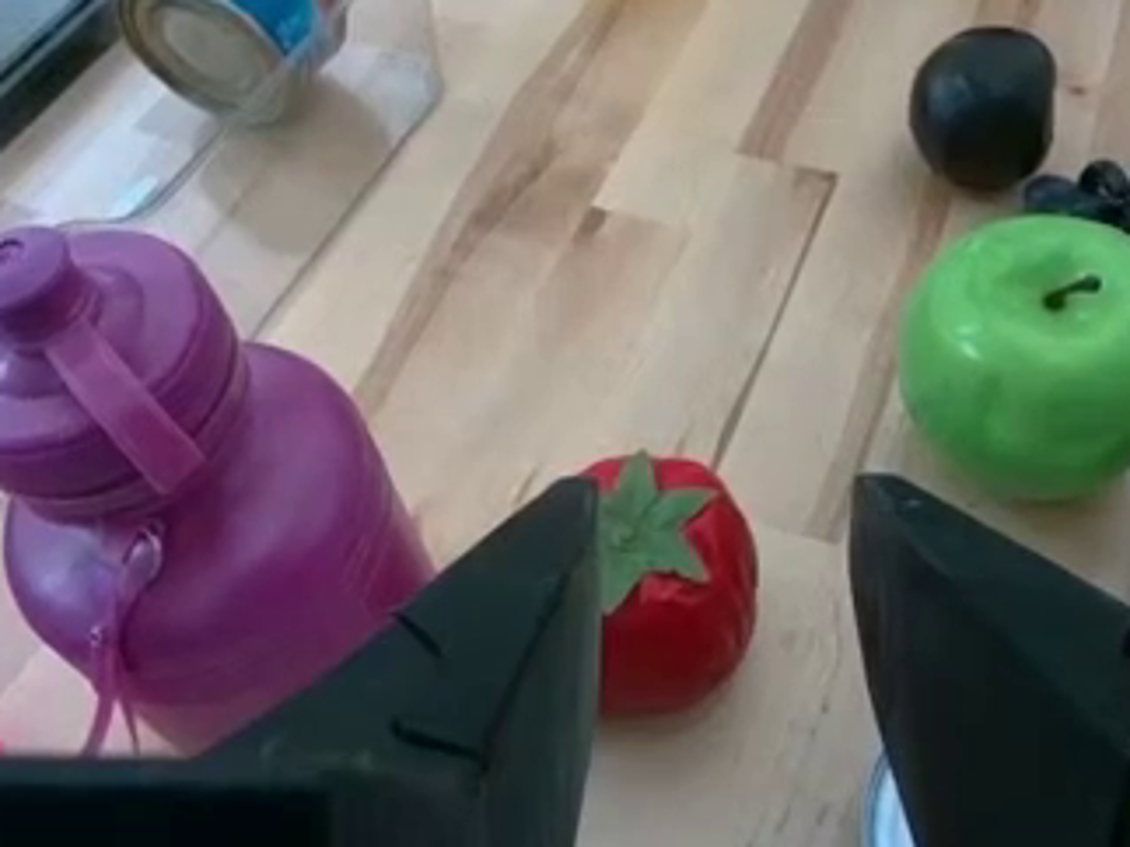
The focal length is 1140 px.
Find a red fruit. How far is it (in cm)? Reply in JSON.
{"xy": [676, 551], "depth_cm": 27.7}
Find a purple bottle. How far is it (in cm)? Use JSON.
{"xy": [218, 558], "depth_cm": 19.8}
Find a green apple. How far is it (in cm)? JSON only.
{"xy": [1051, 327], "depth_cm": 30.0}
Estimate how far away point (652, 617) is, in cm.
27.2
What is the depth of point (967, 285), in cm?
31.7
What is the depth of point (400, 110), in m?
0.494
